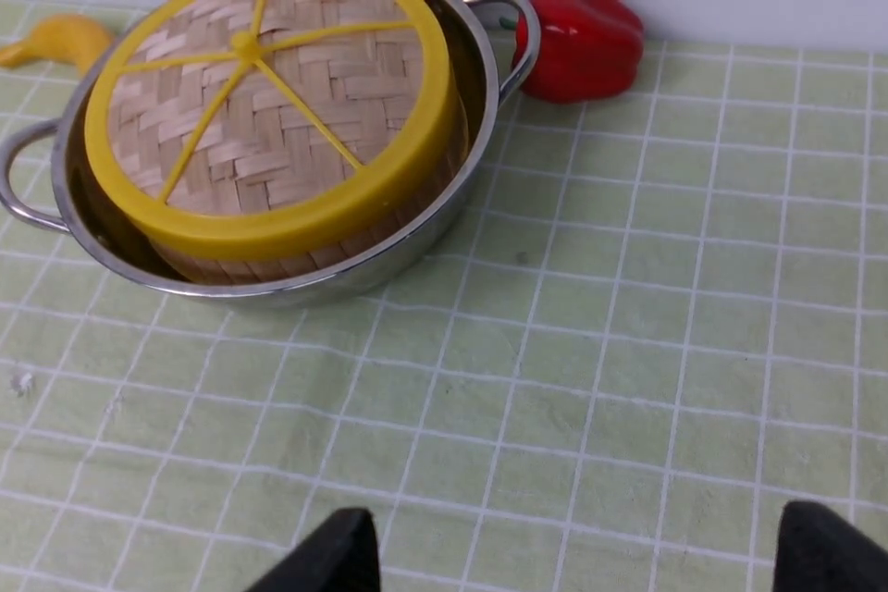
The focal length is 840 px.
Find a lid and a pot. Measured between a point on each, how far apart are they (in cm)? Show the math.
Lid: at (262, 95), depth ≈ 47.0 cm
Pot: at (93, 220), depth ≈ 48.9 cm
Gap in the image plane ≈ 12.3 cm
Depth gap = 48.9 - 47.0 = 1.9 cm
Straight-line distance = √(gap in the image plane² + depth gap²) = √(12.3² + 1.9²) = 12.4 cm
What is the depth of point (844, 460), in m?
0.448
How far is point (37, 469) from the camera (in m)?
0.486
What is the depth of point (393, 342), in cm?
50.5
